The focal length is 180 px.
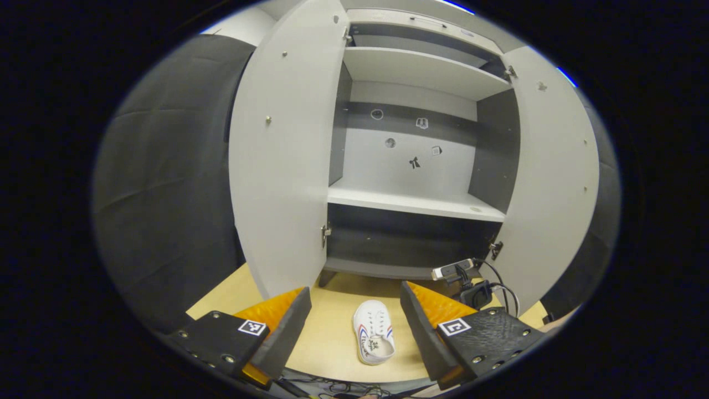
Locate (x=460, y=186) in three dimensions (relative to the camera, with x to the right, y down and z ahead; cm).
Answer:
(31.3, -5.5, 45.4)

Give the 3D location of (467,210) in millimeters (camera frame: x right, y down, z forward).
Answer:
(218, 17, 291)

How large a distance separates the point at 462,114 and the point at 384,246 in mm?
501

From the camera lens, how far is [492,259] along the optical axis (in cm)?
28.4

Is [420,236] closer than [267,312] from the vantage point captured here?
No

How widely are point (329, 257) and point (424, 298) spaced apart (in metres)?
0.336

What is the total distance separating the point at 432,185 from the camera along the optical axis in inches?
18.27

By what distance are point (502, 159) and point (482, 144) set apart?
0.369ft

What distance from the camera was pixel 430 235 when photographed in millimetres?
518

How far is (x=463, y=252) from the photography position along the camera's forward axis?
16.97 inches

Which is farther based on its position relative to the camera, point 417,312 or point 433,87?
point 433,87

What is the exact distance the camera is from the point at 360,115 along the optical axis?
1.425 ft

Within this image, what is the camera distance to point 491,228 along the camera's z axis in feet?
1.055

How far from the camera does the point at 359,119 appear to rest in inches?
17.26

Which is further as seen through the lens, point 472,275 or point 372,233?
point 372,233

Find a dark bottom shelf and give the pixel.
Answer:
(387, 269)

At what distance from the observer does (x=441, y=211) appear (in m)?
0.286

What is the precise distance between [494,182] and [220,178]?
1043 millimetres
